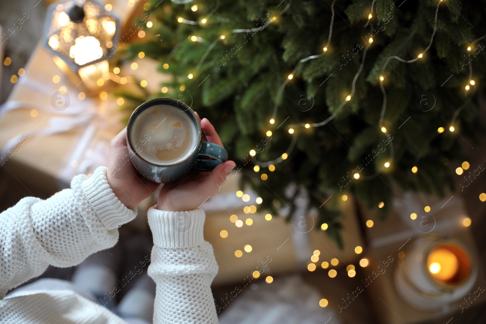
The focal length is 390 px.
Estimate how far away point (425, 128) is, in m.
0.673
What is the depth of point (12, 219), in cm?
48.1
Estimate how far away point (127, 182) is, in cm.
50.3
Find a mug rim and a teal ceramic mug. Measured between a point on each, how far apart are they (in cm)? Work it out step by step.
Mug rim: at (163, 102), depth ≈ 45.6 cm
Teal ceramic mug: at (179, 166), depth ≈ 44.2 cm
Gap in the image plane ≈ 7.7 cm
Depth gap = 45.6 − 44.2 = 1.4 cm
Total distance = √(gap in the image plane² + depth gap²) = √(7.7² + 1.4²) = 7.8 cm
